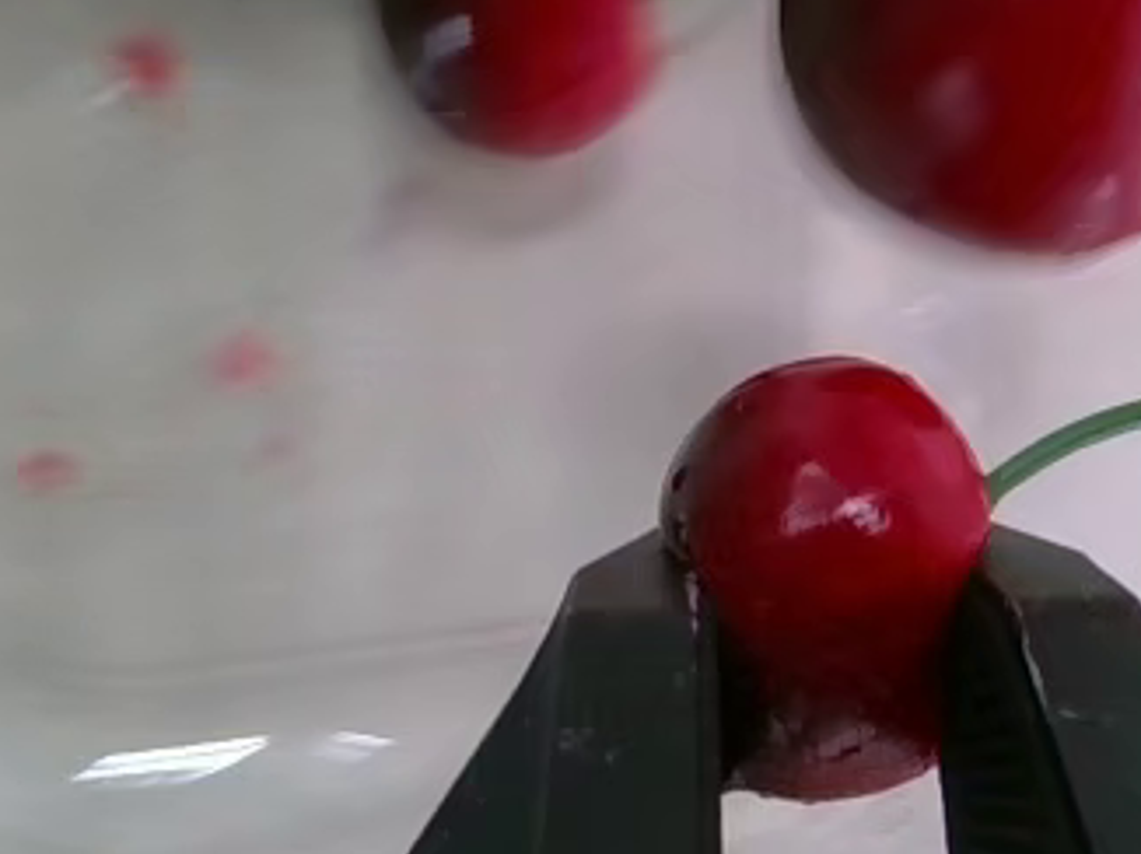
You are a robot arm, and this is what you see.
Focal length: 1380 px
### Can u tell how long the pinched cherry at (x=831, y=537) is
Looks like 1.1 inches.

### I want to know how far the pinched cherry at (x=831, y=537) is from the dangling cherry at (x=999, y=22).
My estimate is 1.3 inches.

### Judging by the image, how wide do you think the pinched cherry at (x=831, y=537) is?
Close to 0.7 inches.

